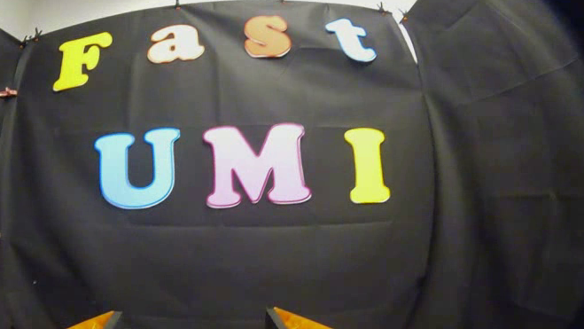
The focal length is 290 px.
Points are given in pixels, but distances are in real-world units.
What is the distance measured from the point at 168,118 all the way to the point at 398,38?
1.322 meters

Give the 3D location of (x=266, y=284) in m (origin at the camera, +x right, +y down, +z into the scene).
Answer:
(-0.066, 0.463, 0.915)

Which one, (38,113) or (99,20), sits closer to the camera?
(38,113)

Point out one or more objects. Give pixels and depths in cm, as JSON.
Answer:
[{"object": "black cloth booth wall", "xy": [223, 269], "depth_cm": 90.0}]

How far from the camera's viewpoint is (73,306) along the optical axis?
76.5 cm

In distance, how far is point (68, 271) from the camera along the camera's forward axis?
79.8 centimetres

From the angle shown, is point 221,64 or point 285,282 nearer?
point 285,282

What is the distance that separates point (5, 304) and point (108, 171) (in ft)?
2.958

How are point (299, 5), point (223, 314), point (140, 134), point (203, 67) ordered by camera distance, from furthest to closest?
point (299, 5) → point (203, 67) → point (140, 134) → point (223, 314)

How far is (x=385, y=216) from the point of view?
3.479 ft

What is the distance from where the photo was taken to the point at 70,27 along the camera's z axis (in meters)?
1.178

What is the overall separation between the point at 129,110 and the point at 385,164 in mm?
1054

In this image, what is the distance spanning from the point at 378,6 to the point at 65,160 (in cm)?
200.5

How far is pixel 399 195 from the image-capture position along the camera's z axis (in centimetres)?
109.8

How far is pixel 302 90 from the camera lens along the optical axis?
1.177 metres

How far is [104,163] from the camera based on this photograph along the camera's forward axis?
0.930 metres

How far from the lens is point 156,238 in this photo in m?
0.884

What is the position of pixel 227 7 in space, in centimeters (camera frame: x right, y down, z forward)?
(-26.0, -96.6, 132.0)
